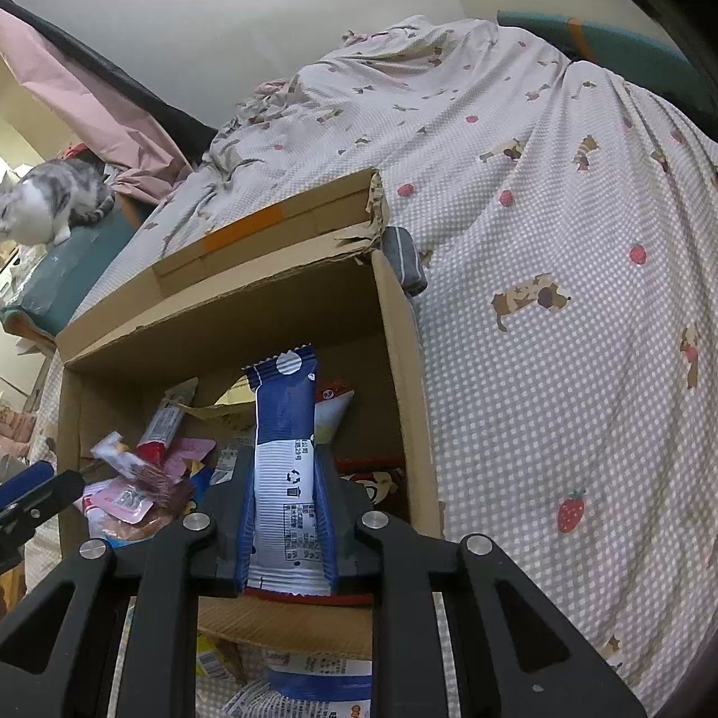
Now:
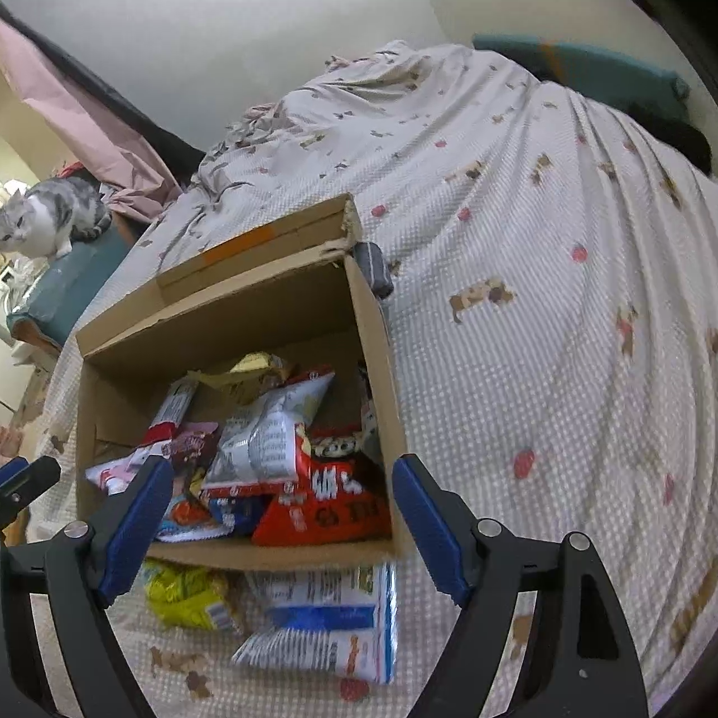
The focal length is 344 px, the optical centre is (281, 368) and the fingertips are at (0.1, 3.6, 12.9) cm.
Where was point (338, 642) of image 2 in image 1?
[338, 712]
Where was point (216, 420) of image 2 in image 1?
[214, 438]
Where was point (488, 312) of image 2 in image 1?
[538, 318]
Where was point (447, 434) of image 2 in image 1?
[486, 473]
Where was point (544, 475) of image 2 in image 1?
[593, 531]
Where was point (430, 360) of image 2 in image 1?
[469, 376]
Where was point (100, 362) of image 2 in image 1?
[84, 369]
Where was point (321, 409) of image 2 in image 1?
[337, 436]
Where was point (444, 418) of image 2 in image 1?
[483, 452]
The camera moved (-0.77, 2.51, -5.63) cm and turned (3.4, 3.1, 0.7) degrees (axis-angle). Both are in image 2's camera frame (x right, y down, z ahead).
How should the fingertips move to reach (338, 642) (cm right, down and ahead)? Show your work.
Same point in image 1: (338, 712)
Lens distortion: too large to triangulate
Depth by eye ≈ 16.1 cm
Right of the camera ≈ 3.5 cm
Down from the camera ≈ 17.0 cm
Offset = (right, down, depth) − fingertips = (3.5, 17.0, 16.1) − (0.1, 3.6, 12.9) = (3.4, 13.4, 3.2) cm
Would the fingertips close on that exact spot? no
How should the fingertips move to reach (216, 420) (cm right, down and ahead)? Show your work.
Same point in image 1: (214, 438)
Lens distortion: small
With the camera's turn undone = (214, 438) rotated by (-3.4, -3.1, -0.7) degrees = (194, 461)
Disparity in y = 461 − 420 = 41 px
Pixels from centre = 461 − 368 = 93 px
Depth = (focal length × move down − pixels from centre × move ahead) ÷ disparity = (344 × 2.51 − 93 × (-5.63)) ÷ 41 = (863.44 − (-523.59)) ÷ 41 = 1387.03 ÷ 41 = 33.8 cm
Right of the camera = (x − centre x) × depth ÷ focal length = (216 − 281) × 33.8 ÷ 344 = -6.4 cm
Down from the camera = (y − centre y) × depth ÷ focal length = (420 − 368) × 33.8 ÷ 344 = 5.1 cm
Offset = (right, down, depth) − fingertips = (-6.4, 5.1, 33.8) − (0.1, 3.6, 12.9) = (-6.5, 1.5, 20.9) cm
Would the fingertips close on that exact spot? no
